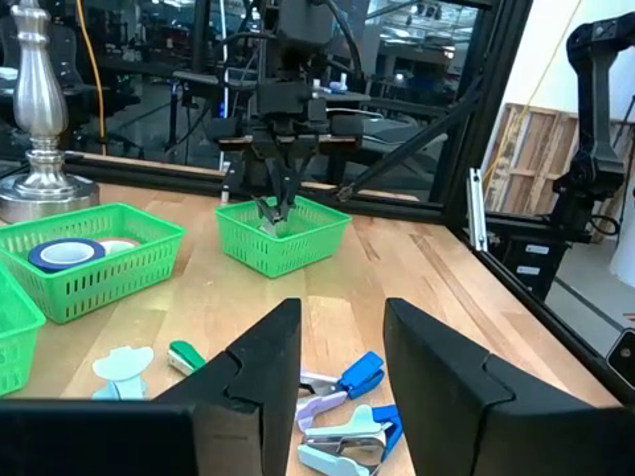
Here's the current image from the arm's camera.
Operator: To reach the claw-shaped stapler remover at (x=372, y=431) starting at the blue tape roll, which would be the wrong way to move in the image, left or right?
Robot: left
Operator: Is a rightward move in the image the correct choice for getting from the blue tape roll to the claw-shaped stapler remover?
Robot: yes
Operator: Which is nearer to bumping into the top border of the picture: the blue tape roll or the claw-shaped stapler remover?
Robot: the blue tape roll
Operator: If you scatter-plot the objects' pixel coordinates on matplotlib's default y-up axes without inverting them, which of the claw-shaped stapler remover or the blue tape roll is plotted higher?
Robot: the claw-shaped stapler remover
